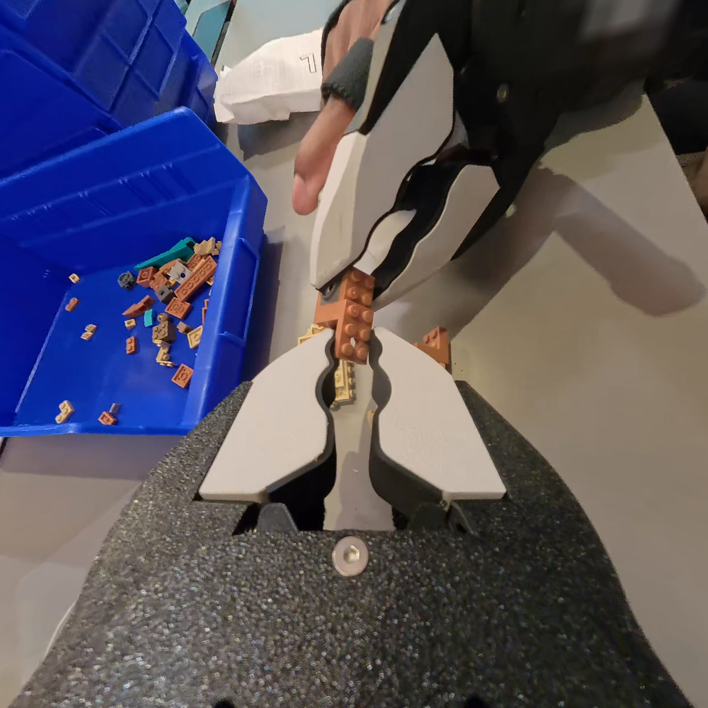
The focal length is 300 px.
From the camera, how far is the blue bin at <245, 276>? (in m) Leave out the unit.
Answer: 0.221
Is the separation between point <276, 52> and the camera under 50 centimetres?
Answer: yes
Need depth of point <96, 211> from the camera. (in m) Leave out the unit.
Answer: 0.272
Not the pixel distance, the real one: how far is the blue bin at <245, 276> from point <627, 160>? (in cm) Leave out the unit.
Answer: 27.7
